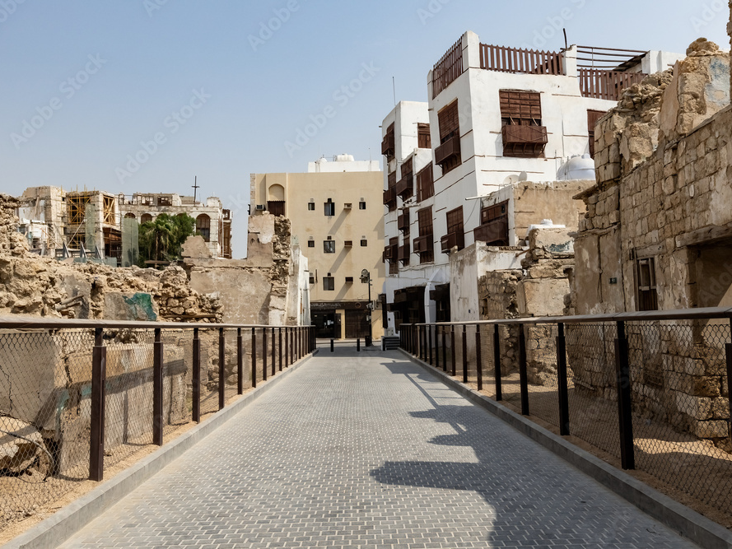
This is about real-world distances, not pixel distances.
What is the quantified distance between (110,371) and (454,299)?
62.2ft

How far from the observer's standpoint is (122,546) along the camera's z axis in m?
3.84

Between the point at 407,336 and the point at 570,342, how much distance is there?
16319 mm

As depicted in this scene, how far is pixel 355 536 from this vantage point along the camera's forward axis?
3.92m

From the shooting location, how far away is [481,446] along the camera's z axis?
260 inches

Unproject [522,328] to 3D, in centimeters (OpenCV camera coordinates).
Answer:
(220, 75, 808)

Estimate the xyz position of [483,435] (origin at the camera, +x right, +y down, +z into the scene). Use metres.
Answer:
(1.49, 2.03, 7.27)

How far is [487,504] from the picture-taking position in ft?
14.8

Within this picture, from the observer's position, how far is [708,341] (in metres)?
6.78

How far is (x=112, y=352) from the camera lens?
6495 millimetres

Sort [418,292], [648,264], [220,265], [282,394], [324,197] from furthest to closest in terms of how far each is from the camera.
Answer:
[324,197] > [418,292] > [220,265] > [282,394] > [648,264]

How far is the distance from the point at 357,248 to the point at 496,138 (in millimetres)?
26287

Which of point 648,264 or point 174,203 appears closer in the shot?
point 648,264

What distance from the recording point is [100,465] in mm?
4997

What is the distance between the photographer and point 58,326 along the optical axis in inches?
170

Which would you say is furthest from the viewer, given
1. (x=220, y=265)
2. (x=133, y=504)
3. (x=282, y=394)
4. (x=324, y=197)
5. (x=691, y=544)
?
(x=324, y=197)

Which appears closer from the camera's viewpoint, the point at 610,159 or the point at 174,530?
the point at 174,530

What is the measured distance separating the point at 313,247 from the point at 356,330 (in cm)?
917

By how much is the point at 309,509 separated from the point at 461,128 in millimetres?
31234

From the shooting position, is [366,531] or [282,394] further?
[282,394]

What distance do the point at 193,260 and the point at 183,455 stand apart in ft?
60.3

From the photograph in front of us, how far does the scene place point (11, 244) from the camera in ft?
46.4

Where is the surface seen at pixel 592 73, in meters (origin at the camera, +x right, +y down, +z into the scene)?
(13.89, -12.32, 35.15)
